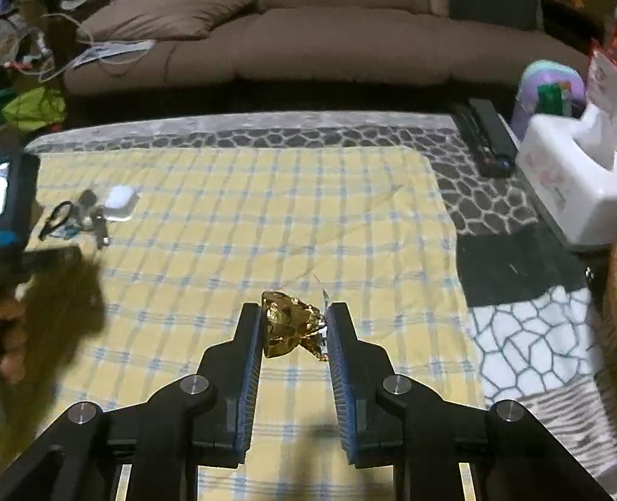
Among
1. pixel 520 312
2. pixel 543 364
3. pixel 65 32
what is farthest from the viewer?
pixel 65 32

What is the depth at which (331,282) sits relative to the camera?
34.6cm

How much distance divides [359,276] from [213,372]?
0.27 meters

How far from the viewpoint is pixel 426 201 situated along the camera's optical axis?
0.42 metres

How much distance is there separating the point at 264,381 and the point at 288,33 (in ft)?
3.33

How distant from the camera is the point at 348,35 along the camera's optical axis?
3.130 feet

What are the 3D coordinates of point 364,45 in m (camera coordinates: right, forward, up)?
(0.164, 0.934, 0.572)

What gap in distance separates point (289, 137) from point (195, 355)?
13.89 inches

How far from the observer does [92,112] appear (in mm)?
1061

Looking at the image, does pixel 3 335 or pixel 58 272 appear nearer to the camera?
pixel 3 335

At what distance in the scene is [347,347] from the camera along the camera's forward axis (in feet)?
0.32

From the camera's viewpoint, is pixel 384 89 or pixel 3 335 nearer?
pixel 3 335

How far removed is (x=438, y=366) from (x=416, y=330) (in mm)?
38

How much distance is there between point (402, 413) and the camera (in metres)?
0.07

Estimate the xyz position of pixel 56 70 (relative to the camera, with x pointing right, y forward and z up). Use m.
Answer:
(-0.877, 0.973, 0.604)

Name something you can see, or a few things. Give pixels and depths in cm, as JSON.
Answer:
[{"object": "table", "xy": [302, 199], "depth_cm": 42.9}]

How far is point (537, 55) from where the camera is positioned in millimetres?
922

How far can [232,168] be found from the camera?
0.48 metres
